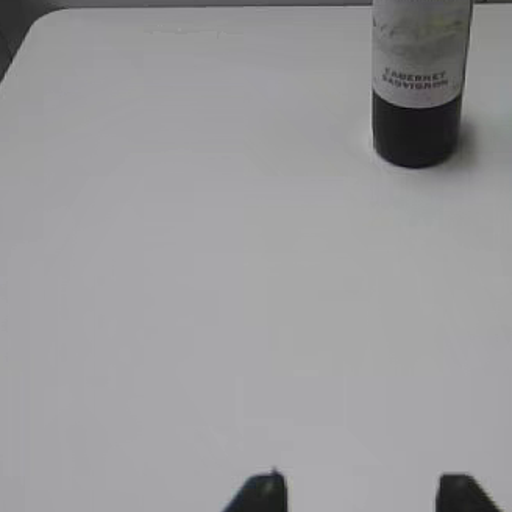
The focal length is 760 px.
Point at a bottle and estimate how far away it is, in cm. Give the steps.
Position in the image: (422, 14)
Edges: (374, 70), (464, 72)
Span in pixels = sqrt((464 - 374)^2 + (72 - 70)^2) = 90 px
Real span: about 6.1 cm
Distance = focal length * real span / span in pixels = 760 * 6.1 / 90 = 51.5 cm
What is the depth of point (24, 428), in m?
0.430
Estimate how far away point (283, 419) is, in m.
0.425
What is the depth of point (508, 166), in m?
0.559
